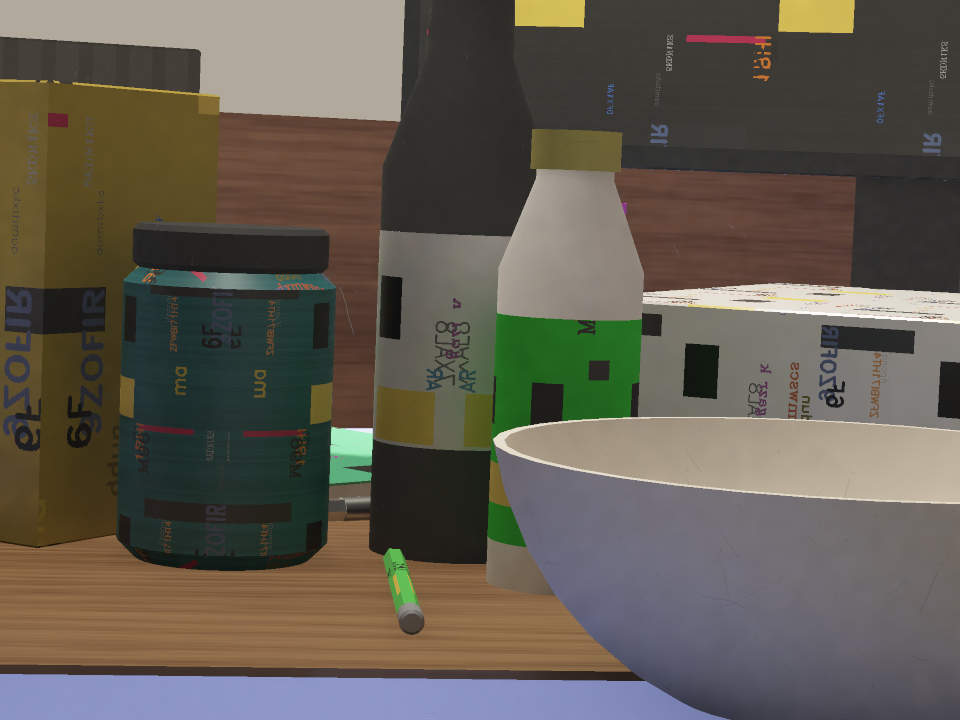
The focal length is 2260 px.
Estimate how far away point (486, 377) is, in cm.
78.6
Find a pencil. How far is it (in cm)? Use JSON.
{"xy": [403, 593], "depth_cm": 69.0}
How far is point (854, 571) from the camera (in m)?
0.51
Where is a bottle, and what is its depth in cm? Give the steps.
Pixel: (562, 318)
Endpoints: (495, 359), (639, 365)
Apparent size = sqrt((639 - 495)^2 + (365 - 359)^2) = 144 px
True size ≈ 4.7 cm
Distance from the camera = focal length * true size / apparent size = 2260 * 4.7 / 144 = 73.8 cm
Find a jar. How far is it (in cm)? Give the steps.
Pixel: (226, 396)
Endpoints: (219, 570), (231, 224)
Apparent size = sqrt((231 - 219)^2 + (570 - 224)^2) = 346 px
True size ≈ 11.6 cm
Distance from the camera = focal length * true size / apparent size = 2260 * 11.6 / 346 = 75.8 cm
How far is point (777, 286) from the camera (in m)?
1.03
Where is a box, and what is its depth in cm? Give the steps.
Pixel: (73, 281)
Endpoints: (109, 535), (110, 86)
Apparent size = sqrt((110 - 109)^2 + (535 - 86)^2) = 449 px
True size ≈ 16.2 cm
Distance from the camera = focal length * true size / apparent size = 2260 * 16.2 / 449 = 81.5 cm
